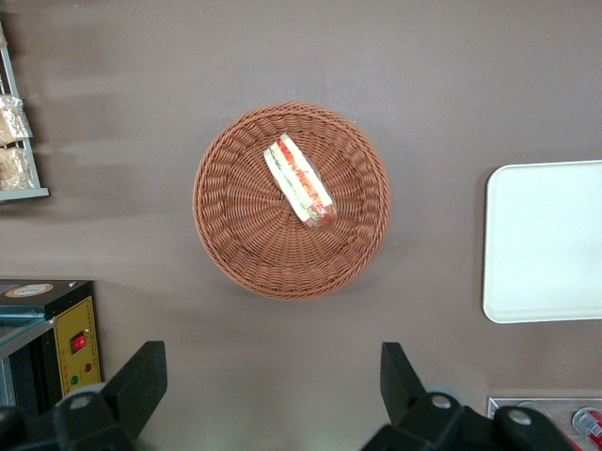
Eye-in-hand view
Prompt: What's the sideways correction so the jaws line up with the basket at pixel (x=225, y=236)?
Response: Left: 11.0 centimeters.

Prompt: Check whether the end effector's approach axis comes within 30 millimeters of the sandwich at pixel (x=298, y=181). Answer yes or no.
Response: No.

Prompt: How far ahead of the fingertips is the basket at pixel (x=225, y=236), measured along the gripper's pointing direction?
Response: 42.0 centimeters.

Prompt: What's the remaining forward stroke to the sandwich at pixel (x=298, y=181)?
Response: 33.6 centimeters.

